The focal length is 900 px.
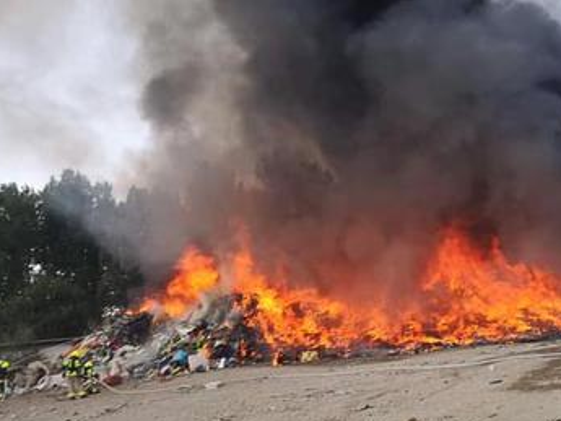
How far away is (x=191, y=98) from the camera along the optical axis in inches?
1177

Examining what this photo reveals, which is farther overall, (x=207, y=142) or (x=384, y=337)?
(x=207, y=142)

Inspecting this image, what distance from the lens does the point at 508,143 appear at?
23.2 meters

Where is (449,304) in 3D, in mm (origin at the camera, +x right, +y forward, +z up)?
(4386, 23213, -2456)

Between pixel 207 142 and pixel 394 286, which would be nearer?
pixel 394 286

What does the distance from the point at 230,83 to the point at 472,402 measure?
754 inches

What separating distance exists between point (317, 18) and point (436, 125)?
5.37m

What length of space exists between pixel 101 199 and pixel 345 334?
30.6 meters

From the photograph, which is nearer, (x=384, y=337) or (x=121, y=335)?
(x=384, y=337)

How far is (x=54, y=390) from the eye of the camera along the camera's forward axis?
2412 cm

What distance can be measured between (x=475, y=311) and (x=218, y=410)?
1043 centimetres

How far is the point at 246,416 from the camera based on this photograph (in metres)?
13.1

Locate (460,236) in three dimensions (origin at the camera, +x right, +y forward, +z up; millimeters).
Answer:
(4996, 24732, -724)

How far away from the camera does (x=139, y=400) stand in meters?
17.7

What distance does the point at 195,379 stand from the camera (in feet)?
67.7

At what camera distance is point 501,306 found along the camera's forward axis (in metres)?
22.5

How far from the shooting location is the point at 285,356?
23.1 m

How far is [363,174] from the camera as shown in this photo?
25.9 meters

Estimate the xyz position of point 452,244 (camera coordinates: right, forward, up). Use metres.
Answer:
(4.75, 24.65, -0.95)

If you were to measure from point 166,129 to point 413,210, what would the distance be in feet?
33.0

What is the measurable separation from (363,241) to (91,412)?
411 inches
